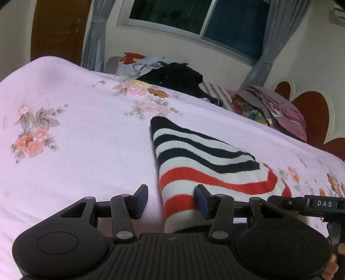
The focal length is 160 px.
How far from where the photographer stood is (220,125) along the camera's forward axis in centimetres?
40.3

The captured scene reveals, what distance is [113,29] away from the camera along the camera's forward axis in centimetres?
133.1

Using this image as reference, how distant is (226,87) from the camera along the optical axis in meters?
1.81

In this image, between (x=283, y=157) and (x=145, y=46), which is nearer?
(x=283, y=157)

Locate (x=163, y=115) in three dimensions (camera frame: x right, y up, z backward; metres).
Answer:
(-0.020, 0.054, -0.350)

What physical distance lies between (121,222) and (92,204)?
2.7 cm

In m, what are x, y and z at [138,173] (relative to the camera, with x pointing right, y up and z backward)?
(-0.047, -0.046, -0.220)

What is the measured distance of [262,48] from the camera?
1496 millimetres

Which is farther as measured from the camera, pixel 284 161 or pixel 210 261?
pixel 284 161

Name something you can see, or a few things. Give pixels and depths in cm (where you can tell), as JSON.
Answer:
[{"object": "pink flowered bedsheet", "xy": [75, 151], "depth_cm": 20.5}, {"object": "folded knit garment", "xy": [205, 160], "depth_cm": 21.7}, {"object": "red scalloped headboard", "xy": [314, 112]}, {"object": "wooden door", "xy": [55, 29]}]

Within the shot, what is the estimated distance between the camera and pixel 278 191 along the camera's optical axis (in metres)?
0.21

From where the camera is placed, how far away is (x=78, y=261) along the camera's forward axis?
0.04 m

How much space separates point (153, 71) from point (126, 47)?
2.461ft

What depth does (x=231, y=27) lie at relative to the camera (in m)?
1.42

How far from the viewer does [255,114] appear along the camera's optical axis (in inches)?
45.42

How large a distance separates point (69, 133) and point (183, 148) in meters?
0.18

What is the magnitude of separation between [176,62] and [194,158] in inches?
46.98
